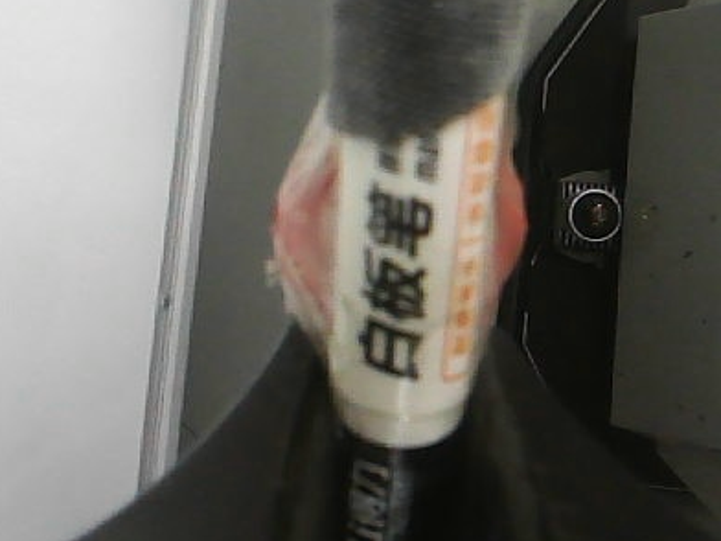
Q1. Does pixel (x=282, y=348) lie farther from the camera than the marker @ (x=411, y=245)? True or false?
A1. true

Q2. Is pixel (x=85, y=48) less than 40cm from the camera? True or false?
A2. true

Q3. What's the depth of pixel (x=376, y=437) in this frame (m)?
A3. Around 0.102m.

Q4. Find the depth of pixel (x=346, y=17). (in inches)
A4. The depth is 3.3in.

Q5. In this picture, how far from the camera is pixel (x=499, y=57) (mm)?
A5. About 83mm.

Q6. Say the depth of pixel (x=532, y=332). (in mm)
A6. It's about 898mm away.

